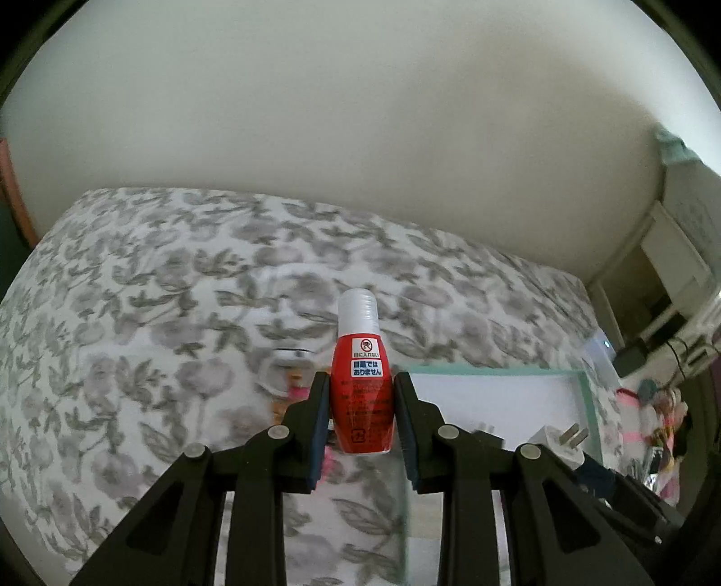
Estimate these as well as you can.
Can you estimate how far point (359, 93) is from the soft leaf-printed bedcover at (135, 316), in cm? Roughly is fine. Don't use digits.
forty-four centimetres

Which one is less deep in the scene, the soft leaf-printed bedcover at (135, 316) or the bottle at (363, 383)?
the bottle

Of point (234, 430) and point (241, 156), which one is farther from the camera?
point (241, 156)

point (154, 423) or point (253, 227) nearer to camera
point (154, 423)

camera distance: point (359, 93) less than point (339, 466)? Reply YES or NO.
NO

Point (384, 273) — depth, in cm? Roughly is fine. Don't use digits.
thirty-seven centimetres

I want to know how far point (234, 430) is from the bottle at (363, 383). Report lengths in cm. Roughly is fine. Don't use digits.
nineteen centimetres

